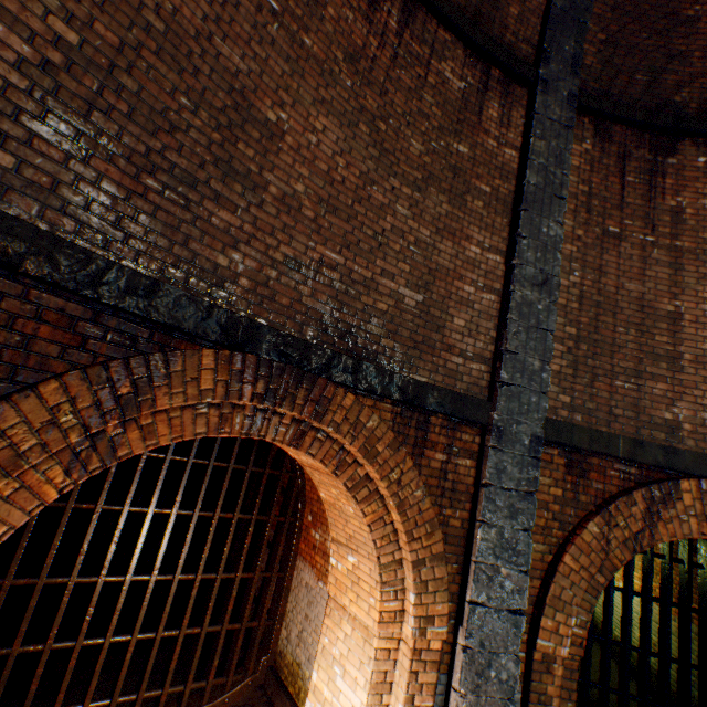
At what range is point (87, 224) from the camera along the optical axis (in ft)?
7.37

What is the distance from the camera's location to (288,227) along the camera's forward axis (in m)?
3.27

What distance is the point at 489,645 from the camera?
3.52 meters

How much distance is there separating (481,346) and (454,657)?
3.26 metres

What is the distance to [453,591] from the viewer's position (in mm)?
3707

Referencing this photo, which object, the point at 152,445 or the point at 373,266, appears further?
the point at 373,266

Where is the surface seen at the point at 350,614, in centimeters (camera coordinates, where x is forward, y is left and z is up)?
(376, 3, -278)

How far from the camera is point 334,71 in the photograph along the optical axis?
3.67 m

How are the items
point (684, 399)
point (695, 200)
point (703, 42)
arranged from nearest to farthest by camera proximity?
point (684, 399) < point (695, 200) < point (703, 42)

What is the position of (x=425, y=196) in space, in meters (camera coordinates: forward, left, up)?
(4.26, -0.87, 1.90)

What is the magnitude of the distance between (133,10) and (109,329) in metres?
2.19

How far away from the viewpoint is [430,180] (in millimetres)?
4316

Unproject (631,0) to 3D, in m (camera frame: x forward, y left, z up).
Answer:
(5.63, -4.43, 5.62)

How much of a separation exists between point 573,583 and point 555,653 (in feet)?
2.31

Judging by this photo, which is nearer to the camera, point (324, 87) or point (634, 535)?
point (324, 87)

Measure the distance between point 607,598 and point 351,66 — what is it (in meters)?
9.17

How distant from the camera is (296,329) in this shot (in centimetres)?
327

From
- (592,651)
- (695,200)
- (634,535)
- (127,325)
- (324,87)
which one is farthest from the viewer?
(592,651)

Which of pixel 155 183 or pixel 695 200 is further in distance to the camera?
pixel 695 200

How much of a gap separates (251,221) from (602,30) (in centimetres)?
679

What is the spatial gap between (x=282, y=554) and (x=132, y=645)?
7.79ft

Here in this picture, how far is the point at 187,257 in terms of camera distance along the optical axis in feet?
8.80

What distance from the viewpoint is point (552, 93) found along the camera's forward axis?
5062 millimetres
